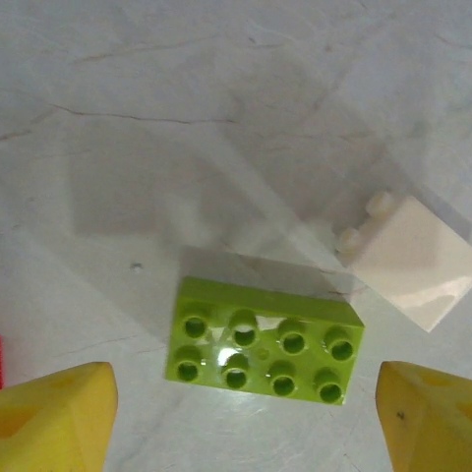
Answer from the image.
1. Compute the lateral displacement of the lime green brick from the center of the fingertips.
right by 0.7cm
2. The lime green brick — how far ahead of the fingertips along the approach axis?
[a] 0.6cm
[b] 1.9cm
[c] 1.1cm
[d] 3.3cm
d
